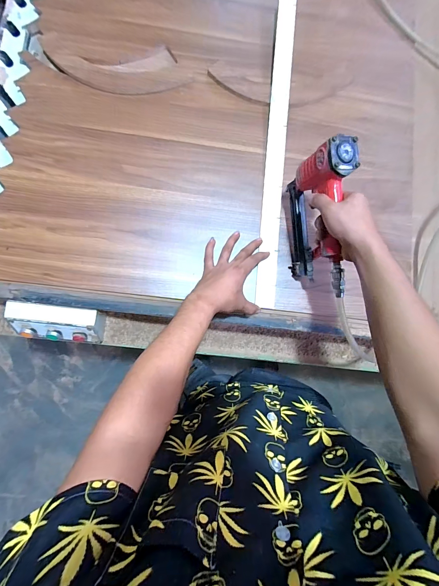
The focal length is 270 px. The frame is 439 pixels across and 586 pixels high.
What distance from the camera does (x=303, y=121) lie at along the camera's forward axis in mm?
616

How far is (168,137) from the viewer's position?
0.608m

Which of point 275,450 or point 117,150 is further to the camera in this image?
point 117,150

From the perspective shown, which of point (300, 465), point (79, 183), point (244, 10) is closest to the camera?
point (300, 465)

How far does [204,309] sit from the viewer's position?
1.533ft

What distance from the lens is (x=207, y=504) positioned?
23.8cm

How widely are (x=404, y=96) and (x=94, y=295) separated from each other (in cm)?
86.6

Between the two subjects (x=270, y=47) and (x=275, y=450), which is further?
(x=270, y=47)

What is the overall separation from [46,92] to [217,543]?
0.837 meters

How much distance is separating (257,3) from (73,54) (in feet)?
1.464

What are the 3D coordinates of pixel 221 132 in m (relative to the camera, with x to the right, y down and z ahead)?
(0.005, -0.367, 0.619)

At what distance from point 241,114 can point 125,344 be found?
2.015 ft

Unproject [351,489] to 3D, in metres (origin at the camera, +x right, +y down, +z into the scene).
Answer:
(0.133, 0.197, 0.273)

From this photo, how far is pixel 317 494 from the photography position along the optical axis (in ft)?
0.913

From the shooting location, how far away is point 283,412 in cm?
41.2

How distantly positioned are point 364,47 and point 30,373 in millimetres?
1851

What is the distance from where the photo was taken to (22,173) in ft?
1.912

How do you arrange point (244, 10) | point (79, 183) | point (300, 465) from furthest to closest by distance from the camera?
point (244, 10)
point (79, 183)
point (300, 465)

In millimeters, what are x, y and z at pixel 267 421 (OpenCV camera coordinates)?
(68, 182, 383)

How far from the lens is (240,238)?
0.598 m

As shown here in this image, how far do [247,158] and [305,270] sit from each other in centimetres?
28.9

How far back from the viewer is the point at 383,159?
2.082 ft

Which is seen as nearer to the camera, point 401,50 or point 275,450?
point 275,450
